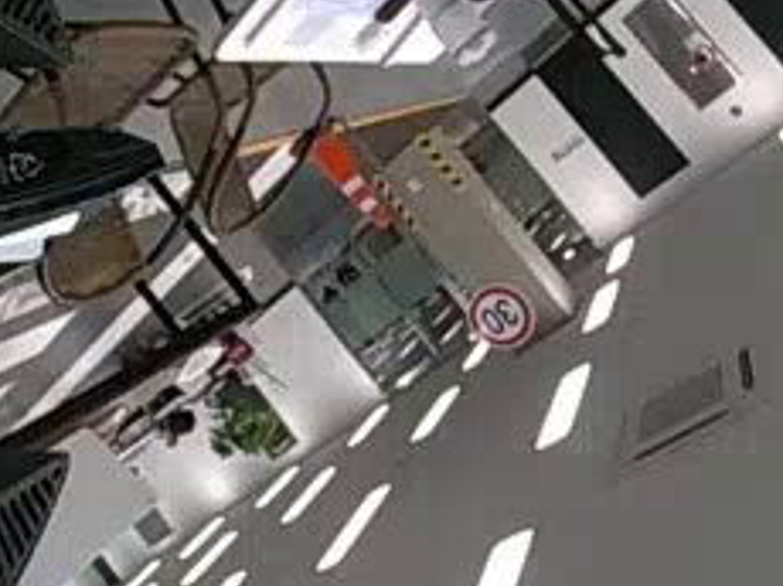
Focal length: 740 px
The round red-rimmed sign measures 43cm across.
